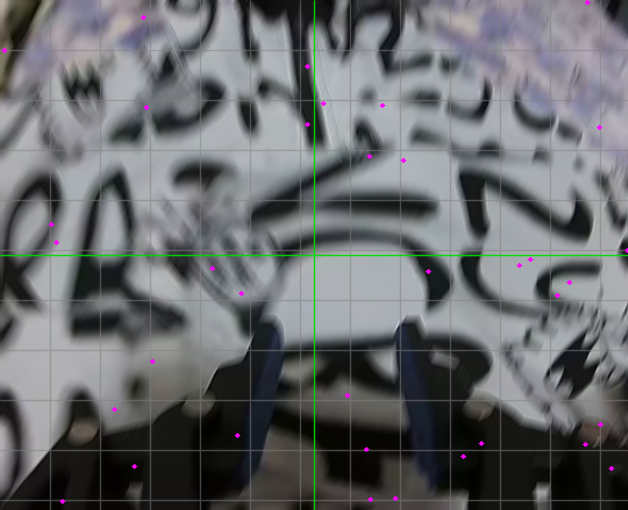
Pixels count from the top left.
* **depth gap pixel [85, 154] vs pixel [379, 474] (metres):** 0.054
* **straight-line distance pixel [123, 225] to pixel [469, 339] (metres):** 0.176
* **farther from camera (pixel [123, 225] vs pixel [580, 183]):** pixel [580, 183]
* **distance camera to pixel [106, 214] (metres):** 0.179
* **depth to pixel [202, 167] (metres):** 0.201
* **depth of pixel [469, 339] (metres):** 0.172
